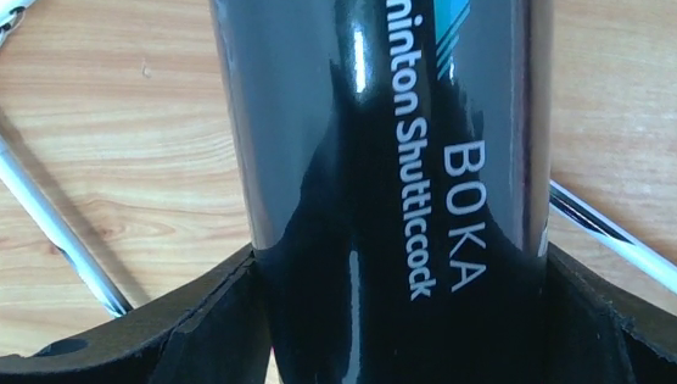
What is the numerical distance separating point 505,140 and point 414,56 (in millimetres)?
22

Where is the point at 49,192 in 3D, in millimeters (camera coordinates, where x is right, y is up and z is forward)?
(-102, 0, 202)

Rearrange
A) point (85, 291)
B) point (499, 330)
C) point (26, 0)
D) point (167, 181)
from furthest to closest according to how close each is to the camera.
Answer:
1. point (85, 291)
2. point (167, 181)
3. point (26, 0)
4. point (499, 330)

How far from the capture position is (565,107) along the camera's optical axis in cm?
14.8

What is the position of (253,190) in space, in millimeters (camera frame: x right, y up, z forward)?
(-15, 0, 102)

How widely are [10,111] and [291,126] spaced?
14.9 centimetres

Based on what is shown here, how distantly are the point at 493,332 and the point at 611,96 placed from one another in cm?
8.7

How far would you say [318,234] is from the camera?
0.304 ft

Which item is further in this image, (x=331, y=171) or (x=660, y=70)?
(x=660, y=70)

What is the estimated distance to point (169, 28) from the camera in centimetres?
16.9

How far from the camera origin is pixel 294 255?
0.098 metres

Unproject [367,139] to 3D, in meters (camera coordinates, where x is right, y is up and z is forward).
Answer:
(0.005, 0.008, 0.083)

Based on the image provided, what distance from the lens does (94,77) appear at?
0.595 ft

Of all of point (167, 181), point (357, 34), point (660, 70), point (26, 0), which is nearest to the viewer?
point (357, 34)

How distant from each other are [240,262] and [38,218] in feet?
0.365

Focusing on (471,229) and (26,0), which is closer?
(471,229)

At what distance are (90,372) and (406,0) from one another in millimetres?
61

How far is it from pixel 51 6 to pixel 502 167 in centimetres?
15.6

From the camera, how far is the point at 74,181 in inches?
7.80

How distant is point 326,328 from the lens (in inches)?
3.94

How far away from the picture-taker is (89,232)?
0.205m

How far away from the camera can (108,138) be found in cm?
18.8

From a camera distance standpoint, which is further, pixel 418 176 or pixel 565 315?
pixel 565 315
